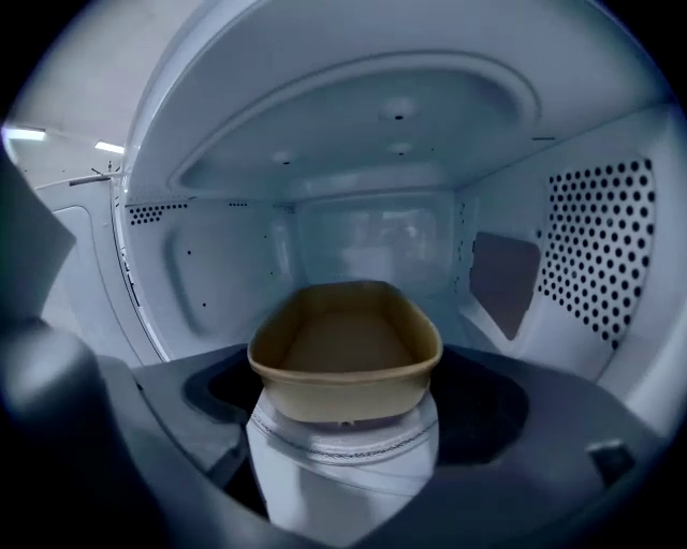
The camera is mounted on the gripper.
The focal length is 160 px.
The depth at point [368, 235] is 36.0 centimeters.
